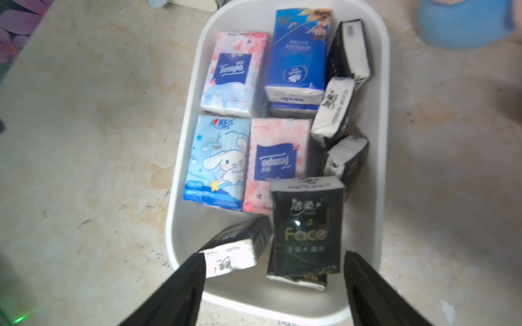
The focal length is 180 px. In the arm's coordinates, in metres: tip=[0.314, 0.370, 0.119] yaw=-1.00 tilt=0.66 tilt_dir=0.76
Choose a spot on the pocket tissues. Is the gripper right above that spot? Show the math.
Pocket tissues: at (280, 158)
Where the gripper would land: (272, 251)
Error right in the picture ~ 0.004 m
Error up in the picture ~ 0.059 m
Picture right, in the arm's axes = (cos(yaw), sin(yaw)) = (cos(-1.00), sin(-1.00)) = (0.540, -0.841)
Picture up, in the arm's axes = (-sin(yaw), cos(yaw)) = (0.841, 0.540)
Move = error right * picture right + error up * picture up = 0.004 * (0.540, -0.841) + 0.059 * (0.841, 0.540) = (0.052, 0.028) m
Goal = tip + move = (0.314, 0.370) + (0.052, 0.028) = (0.366, 0.398) m
Length of the move = sqrt(0.052**2 + 0.028**2) = 0.059 m
Lined up (within 0.02 m)? 0.059 >= 0.02, so no
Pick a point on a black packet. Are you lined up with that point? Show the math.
Black packet: at (306, 228)
Where the gripper would land: (272, 251)
Error right in the picture ~ 0.021 m
Error up in the picture ~ 0.014 m
Picture right, in the arm's axes = (cos(yaw), sin(yaw)) = (cos(-1.00), sin(-1.00)) = (0.540, -0.841)
Picture up, in the arm's axes = (-sin(yaw), cos(yaw)) = (0.841, 0.540)
Move = error right * picture right + error up * picture up = 0.021 * (0.540, -0.841) + 0.014 * (0.841, 0.540) = (0.023, -0.010) m
Goal = tip + move = (0.314, 0.370) + (0.023, -0.010) = (0.337, 0.360) m
Length of the move = sqrt(0.023**2 + (-0.010)**2) = 0.025 m
Lined up (within 0.02 m)? 0.025 >= 0.02, so no
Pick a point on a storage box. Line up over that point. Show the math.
Storage box: at (382, 112)
Where the gripper would land: (272, 251)
Error right in the picture ~ 0.078 m
Error up in the picture ~ 0.089 m
Picture right, in the arm's axes = (cos(yaw), sin(yaw)) = (cos(-1.00), sin(-1.00)) = (0.540, -0.841)
Picture up, in the arm's axes = (-sin(yaw), cos(yaw)) = (0.841, 0.540)
Move = error right * picture right + error up * picture up = 0.078 * (0.540, -0.841) + 0.089 * (0.841, 0.540) = (0.117, -0.018) m
Goal = tip + move = (0.314, 0.370) + (0.117, -0.018) = (0.431, 0.352) m
Length of the move = sqrt(0.117**2 + (-0.018)**2) = 0.118 m
Lined up already (within 0.02 m)? 0.118 >= 0.02, so no
